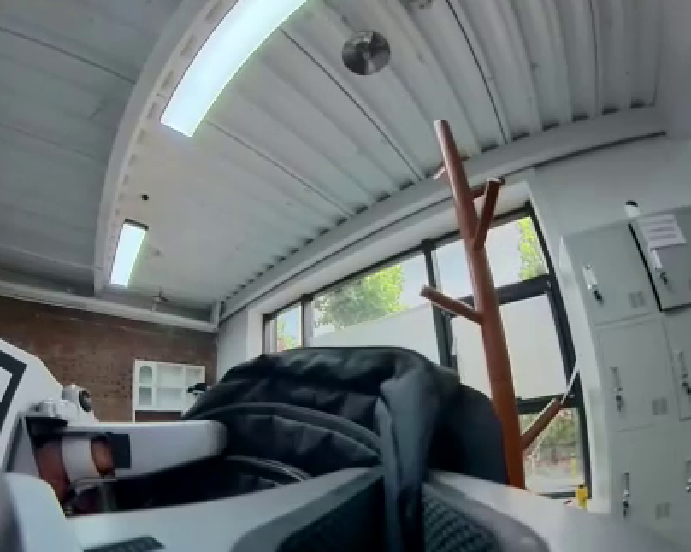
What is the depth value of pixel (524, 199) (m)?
1.77
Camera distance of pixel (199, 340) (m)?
3.93
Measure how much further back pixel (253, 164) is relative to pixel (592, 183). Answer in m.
0.71
